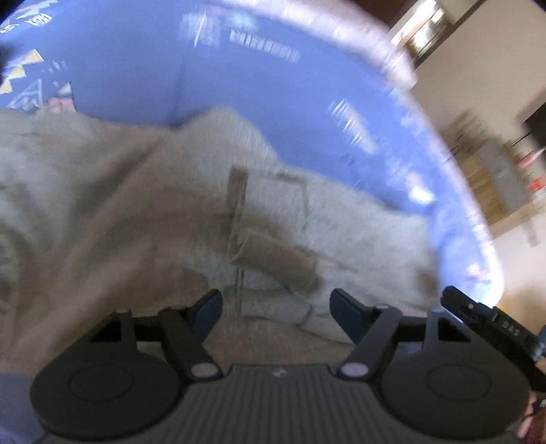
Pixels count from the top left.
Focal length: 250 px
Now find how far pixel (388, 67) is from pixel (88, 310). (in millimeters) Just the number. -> 1088
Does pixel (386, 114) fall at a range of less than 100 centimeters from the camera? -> yes
